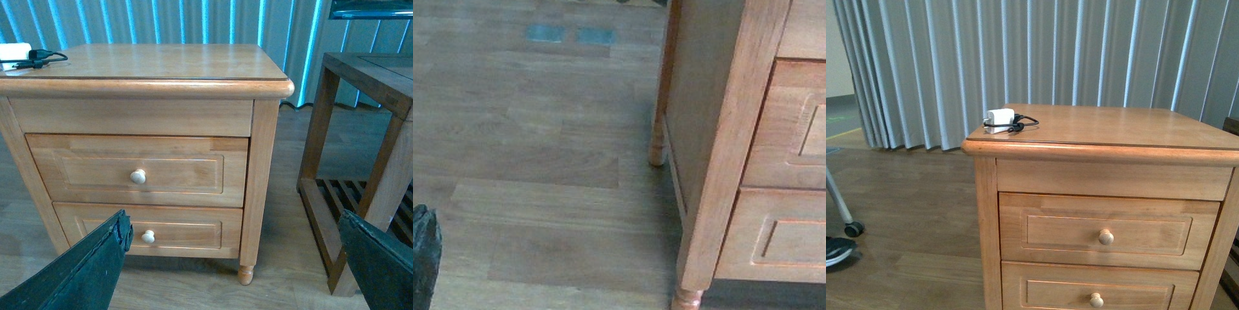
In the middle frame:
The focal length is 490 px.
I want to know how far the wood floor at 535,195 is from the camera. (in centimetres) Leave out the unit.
89.0
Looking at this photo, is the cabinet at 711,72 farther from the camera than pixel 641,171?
No.
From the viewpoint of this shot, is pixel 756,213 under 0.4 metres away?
No.
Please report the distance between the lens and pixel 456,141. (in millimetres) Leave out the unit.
1000
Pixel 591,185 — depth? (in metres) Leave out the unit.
0.925
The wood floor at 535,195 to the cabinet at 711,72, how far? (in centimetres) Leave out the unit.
47.2
